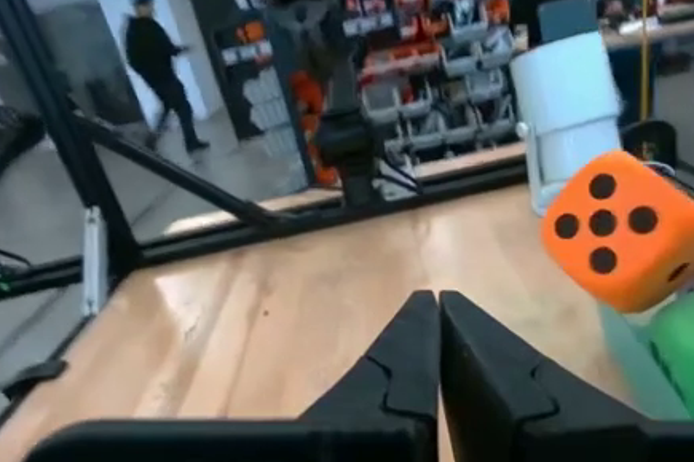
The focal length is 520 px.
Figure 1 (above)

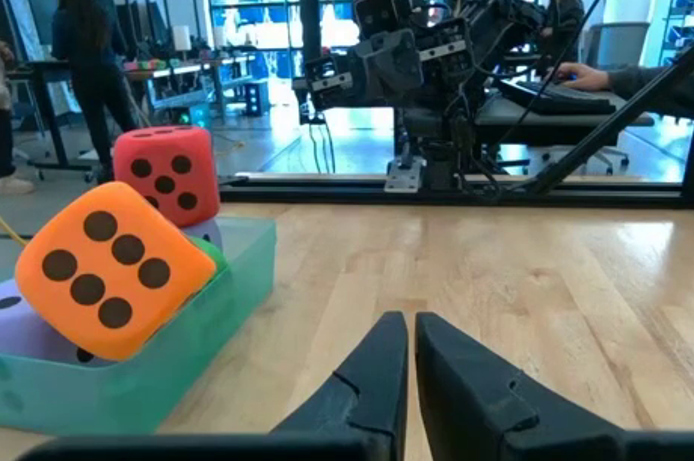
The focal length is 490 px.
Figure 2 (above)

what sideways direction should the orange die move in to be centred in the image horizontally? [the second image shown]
right
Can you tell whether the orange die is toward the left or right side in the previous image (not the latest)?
right
